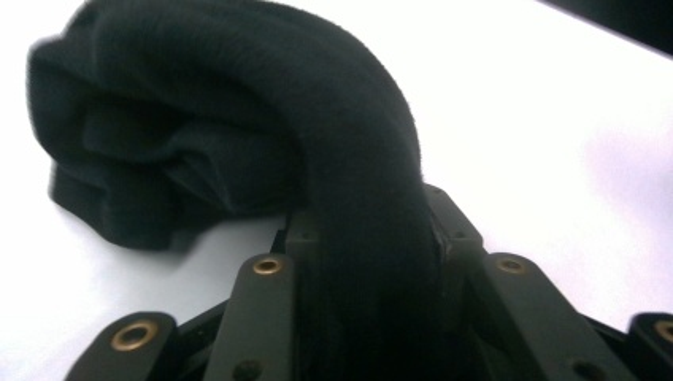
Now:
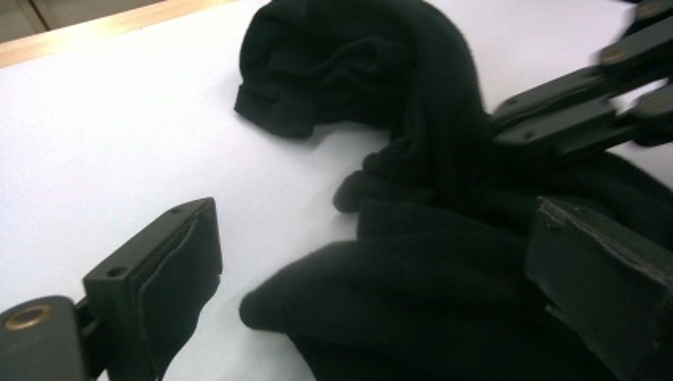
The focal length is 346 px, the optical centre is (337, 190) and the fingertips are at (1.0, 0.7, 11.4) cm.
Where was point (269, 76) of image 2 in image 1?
[88, 156]
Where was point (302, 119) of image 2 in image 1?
[150, 226]
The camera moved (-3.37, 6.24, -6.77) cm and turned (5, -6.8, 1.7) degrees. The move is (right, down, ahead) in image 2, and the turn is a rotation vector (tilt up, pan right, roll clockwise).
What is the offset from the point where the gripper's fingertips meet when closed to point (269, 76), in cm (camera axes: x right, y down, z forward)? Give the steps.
In image 1: (88, 156)
Lens distortion: small
Corrected for the turn = (88, 156) rotated by (-5, 6.8, -1.7) degrees = (146, 194)
Parallax in x = 146 - 269 = -123 px
Pixels from centre = 146 - 337 = -191 px
Depth = (focal length * move right - pixels from centre * move ahead) / parallax = (346 * (-3.37) - (-191) * (-6.77)) / (-123) = (-1166.02 - 1293.07) / (-123) = -2459.09 / (-123) = 20.0 cm
Right of the camera = (x - centre x) * depth / focal length = (269 - 337) * 20.0 / 346 = -3.9 cm
Down from the camera = (y - centre y) * depth / focal length = (76 - 190) * 20.0 / 346 = -6.6 cm
From the fingertips = (right, down, depth) - fingertips = (-3.9, -6.6, 20.0) - (1.0, 0.7, 11.4) = (-4.9, -7.3, 8.6) cm
Between the fingers? no
